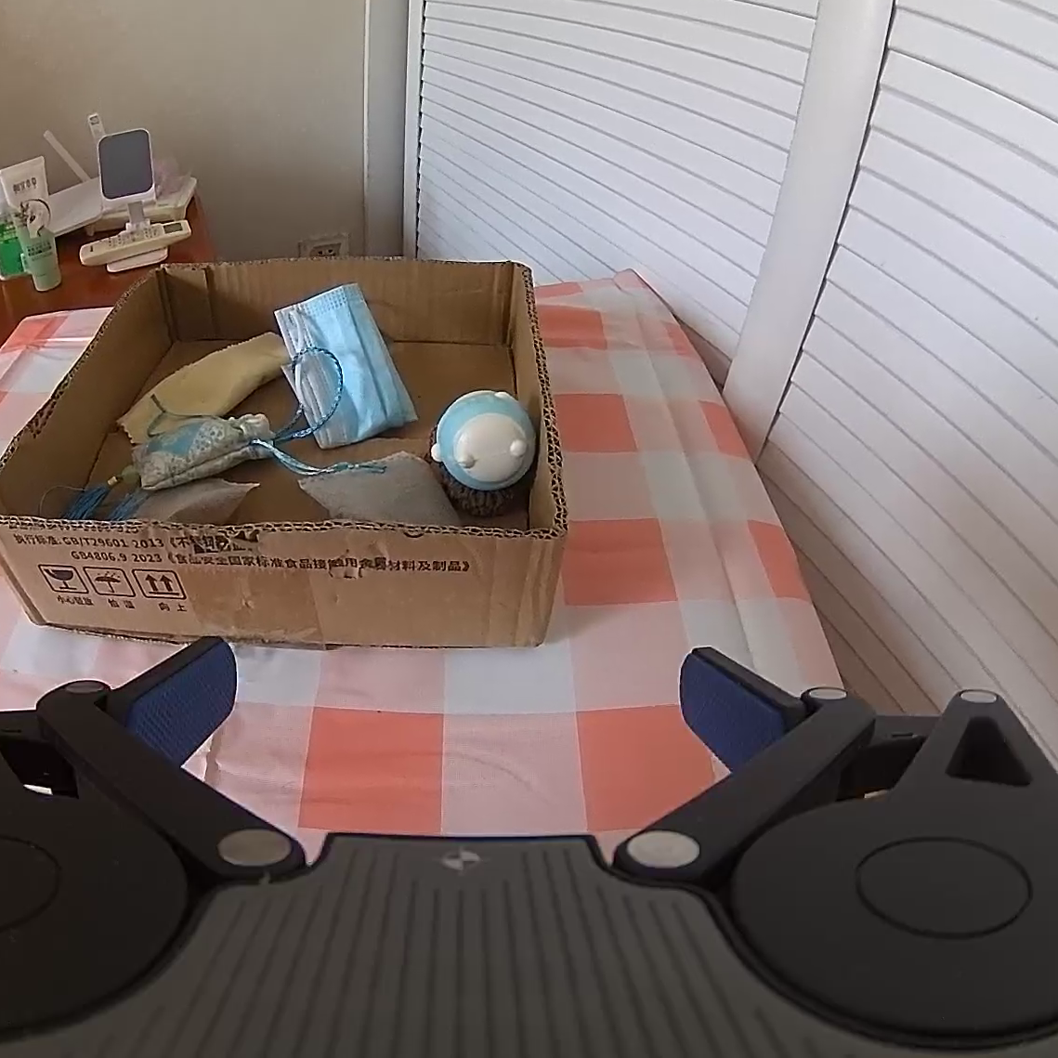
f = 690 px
Is the round blue-and-white plush toy narrow enough for the robot's fingers, which open to 60 mm?
A. No B. Yes
B

Taking the yellowish cloth at (213,385) as the reference, is the cardboard box at (295,578) closer or farther from the camera's point of view?
A. farther B. closer
B

In the photo, compared with the blue face mask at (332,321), is the cardboard box at (295,578) down or up?
A. up B. down
B

Picture-wise, does getting the yellowish cloth at (213,385) to the cardboard box at (295,578) require moving it down or up?
A. up B. down
B

Which way, left or right, should the round blue-and-white plush toy be dragged across the image to reach the yellowish cloth at (213,385)?
A. left B. right
A

